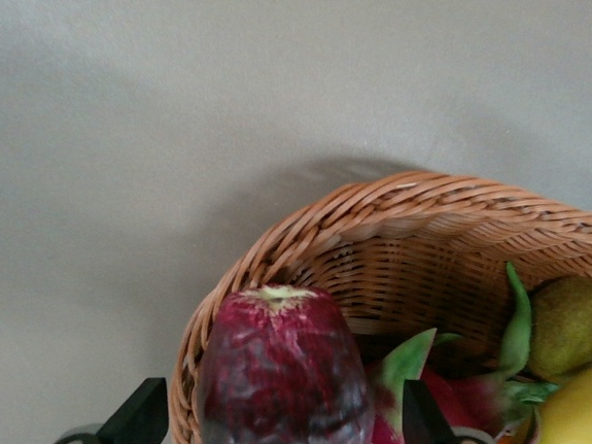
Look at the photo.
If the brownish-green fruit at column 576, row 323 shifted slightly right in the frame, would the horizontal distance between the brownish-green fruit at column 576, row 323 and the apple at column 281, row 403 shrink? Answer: No.
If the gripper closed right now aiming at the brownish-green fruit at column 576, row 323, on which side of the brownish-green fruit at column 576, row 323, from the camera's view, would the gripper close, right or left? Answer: Left.
